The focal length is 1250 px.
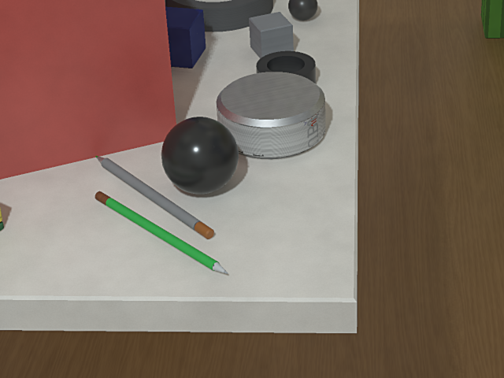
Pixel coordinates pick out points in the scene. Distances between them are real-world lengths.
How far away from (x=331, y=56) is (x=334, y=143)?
148 millimetres

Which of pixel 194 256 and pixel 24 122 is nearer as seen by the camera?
pixel 194 256

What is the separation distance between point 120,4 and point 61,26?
0.046m

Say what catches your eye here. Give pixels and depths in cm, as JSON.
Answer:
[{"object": "pen", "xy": [157, 198], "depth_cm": 91.3}]

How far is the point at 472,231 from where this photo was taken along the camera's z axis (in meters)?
2.332

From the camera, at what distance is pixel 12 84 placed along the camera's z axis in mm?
922

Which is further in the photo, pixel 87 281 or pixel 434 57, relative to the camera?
pixel 434 57

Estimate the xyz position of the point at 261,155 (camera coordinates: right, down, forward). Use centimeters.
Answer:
(0.7, -2.6, 95.8)

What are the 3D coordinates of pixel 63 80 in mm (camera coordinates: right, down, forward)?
(-141, -81, 936)

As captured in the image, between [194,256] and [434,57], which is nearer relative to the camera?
[194,256]

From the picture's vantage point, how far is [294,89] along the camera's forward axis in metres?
0.982

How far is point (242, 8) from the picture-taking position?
3.764 ft

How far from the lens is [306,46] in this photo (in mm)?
1121

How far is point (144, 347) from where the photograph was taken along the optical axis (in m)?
2.100

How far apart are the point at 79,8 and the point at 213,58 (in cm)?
21.9

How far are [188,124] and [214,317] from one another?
0.151 meters

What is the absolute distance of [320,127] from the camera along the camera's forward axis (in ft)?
3.181

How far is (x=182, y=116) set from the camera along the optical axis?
1.027 m
